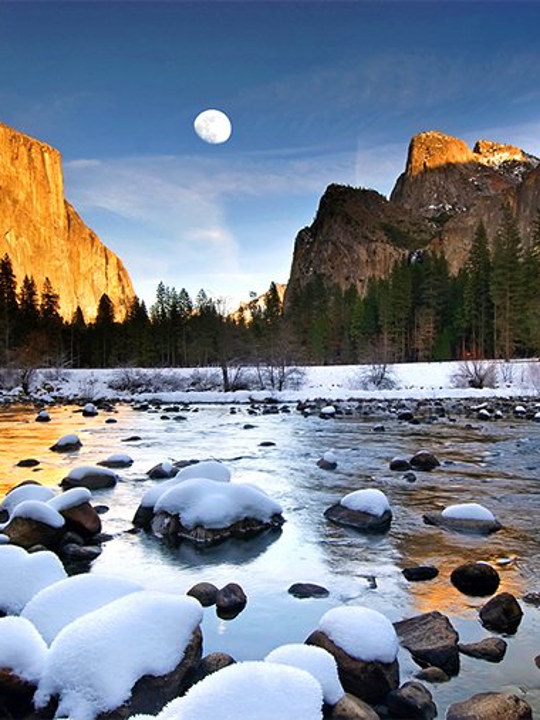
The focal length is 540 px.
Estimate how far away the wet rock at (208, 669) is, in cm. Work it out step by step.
Edges: (183, 689), (235, 659)
Real size ≈ 38.6 cm
Size in pixels = √((235 - 183)² + (689 - 659)²) = 60 px
Depth = focal length · real size / size in pixels = 540 · 38.6 / 60 = 347.4 cm
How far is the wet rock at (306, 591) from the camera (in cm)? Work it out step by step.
Edges: (287, 591), (329, 591)
Real size ≈ 37.8 cm
Size in pixels = 329 - 287 = 42 px
Depth = focal length · real size / size in pixels = 540 · 37.8 / 42 = 486.0 cm
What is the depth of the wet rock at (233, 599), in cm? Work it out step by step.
Edges: (231, 582), (231, 619)
Real size ≈ 31.7 cm
Size in pixels = 619 - 582 = 37 px
Depth = focal length · real size / size in pixels = 540 · 31.7 / 37 = 462.6 cm
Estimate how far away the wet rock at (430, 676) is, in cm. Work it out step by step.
Edges: (413, 675), (449, 676)
Real size ≈ 23.1 cm
Size in pixels = √((449 - 413)² + (676 - 675)²) = 36 px
Depth = focal length · real size / size in pixels = 540 · 23.1 / 36 = 346.5 cm
